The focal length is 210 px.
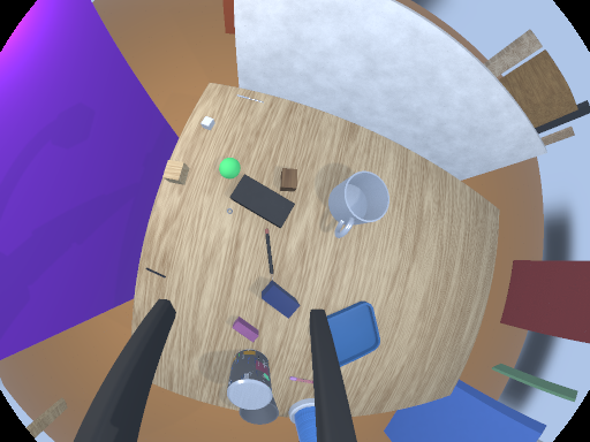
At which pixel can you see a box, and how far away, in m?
(262, 200), 0.364 m

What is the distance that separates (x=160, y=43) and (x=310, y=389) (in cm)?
233.0

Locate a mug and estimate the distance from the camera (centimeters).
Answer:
[361,200], 41.9 centimeters

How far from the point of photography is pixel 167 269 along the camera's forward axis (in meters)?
0.348

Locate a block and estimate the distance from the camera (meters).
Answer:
(280, 299), 0.335 meters

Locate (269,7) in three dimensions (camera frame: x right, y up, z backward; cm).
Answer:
(-5.9, 48.6, -30.2)

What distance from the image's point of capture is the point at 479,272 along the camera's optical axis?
0.480 m

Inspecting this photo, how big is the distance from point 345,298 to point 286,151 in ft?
1.048

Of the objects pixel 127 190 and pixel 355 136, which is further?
pixel 127 190

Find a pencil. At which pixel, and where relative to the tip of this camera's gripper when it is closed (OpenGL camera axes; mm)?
(269, 252), offset (-16, -8, -277)

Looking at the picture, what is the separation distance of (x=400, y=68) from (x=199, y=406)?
75.84 inches

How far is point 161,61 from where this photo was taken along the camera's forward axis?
3.495 feet

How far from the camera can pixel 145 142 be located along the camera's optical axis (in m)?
0.563

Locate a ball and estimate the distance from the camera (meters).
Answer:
[229,168], 0.347 meters

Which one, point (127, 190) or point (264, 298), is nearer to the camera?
point (264, 298)

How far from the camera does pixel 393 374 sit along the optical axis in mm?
404

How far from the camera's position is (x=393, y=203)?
17.20 inches

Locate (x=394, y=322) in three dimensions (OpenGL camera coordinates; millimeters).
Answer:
(232, -237, -414)

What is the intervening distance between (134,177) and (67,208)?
297mm

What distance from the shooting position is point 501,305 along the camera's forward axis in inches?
56.27

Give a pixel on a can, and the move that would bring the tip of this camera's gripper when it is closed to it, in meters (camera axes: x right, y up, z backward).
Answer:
(250, 380), offset (-0.037, -0.196, -0.155)

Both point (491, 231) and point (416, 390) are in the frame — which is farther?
point (491, 231)

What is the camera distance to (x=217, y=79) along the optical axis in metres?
1.124
